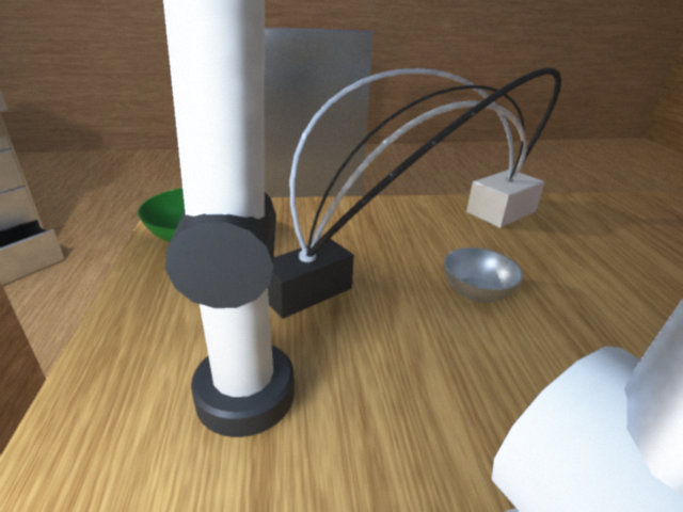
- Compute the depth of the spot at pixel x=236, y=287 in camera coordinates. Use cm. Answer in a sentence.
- The spot at pixel x=236, y=287 sits about 32.5 cm away.
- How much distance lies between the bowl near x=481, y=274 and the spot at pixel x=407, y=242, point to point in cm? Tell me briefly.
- Just about 14.1 cm.
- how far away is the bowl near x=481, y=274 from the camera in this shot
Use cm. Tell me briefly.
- About 64.2 cm from the camera.
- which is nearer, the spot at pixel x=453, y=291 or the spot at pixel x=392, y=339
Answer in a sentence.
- Pretty sure it's the spot at pixel x=392, y=339.
